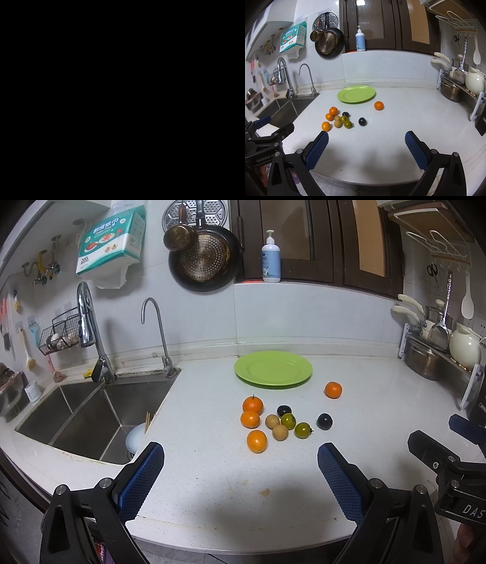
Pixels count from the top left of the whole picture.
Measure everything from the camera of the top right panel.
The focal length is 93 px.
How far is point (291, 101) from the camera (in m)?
0.571
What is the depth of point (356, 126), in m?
0.324
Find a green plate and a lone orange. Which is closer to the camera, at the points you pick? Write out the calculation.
Green plate: at (356, 93), depth: about 54.5 cm
Lone orange: at (378, 105), depth: about 38.6 cm
Comparison: 38.6 < 54.5
Closer: lone orange
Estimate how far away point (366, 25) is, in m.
0.483
